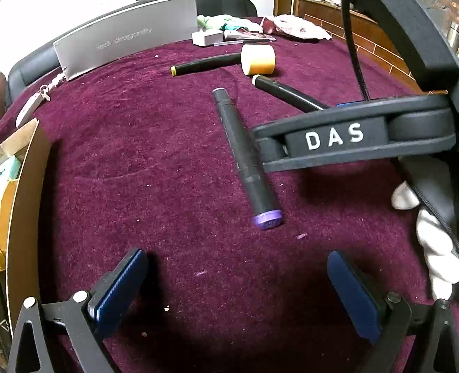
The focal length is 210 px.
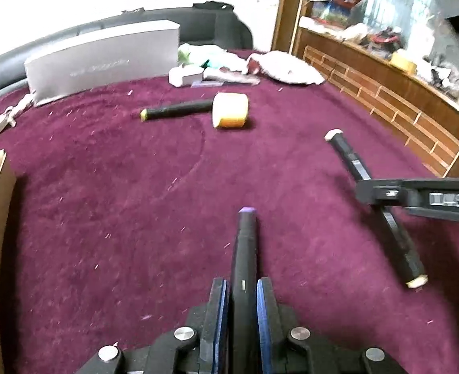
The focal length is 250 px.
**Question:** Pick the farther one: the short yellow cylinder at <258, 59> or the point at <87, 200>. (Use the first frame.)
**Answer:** short yellow cylinder at <258, 59>

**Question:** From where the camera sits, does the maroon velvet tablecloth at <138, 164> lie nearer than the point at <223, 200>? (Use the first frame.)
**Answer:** no

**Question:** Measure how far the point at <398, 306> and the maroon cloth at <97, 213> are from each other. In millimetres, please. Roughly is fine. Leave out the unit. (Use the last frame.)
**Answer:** 255

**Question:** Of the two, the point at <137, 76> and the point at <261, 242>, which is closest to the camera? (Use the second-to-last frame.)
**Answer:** point at <261, 242>

